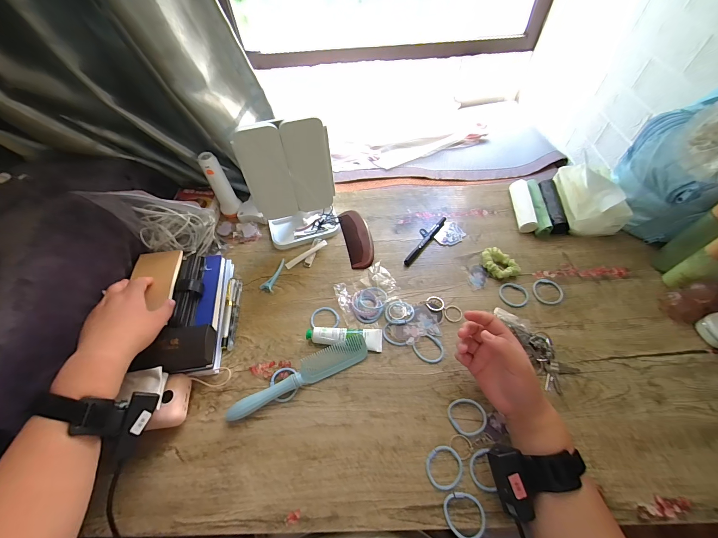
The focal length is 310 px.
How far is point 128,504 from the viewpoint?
0.393 meters

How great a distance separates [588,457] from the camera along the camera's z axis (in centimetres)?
40.2

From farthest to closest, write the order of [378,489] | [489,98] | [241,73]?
[489,98]
[241,73]
[378,489]

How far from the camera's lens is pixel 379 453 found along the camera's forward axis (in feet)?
1.366

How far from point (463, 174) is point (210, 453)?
984mm

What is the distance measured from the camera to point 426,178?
97.1 centimetres

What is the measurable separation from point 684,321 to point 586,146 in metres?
0.615

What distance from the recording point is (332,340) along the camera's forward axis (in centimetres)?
48.4

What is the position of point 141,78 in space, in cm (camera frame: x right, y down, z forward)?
(-38.1, -33.4, 53.8)

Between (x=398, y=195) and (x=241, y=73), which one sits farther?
(x=398, y=195)

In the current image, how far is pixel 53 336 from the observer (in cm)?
38.2

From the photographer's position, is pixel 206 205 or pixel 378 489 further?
pixel 206 205

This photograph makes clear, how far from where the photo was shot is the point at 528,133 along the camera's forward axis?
111.5cm

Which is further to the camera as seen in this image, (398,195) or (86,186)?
(398,195)

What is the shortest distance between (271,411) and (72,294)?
0.310 metres

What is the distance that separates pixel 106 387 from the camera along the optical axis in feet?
1.129

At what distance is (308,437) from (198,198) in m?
0.512

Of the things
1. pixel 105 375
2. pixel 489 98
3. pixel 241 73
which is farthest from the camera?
pixel 489 98

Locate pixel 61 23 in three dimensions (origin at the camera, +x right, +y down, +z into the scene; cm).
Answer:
(-40.4, -33.4, 41.8)

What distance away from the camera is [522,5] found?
1047 mm

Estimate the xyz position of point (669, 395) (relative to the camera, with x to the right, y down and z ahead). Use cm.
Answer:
(43.9, 18.0, 43.5)

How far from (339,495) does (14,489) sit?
1.034ft

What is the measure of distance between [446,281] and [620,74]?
0.765 m
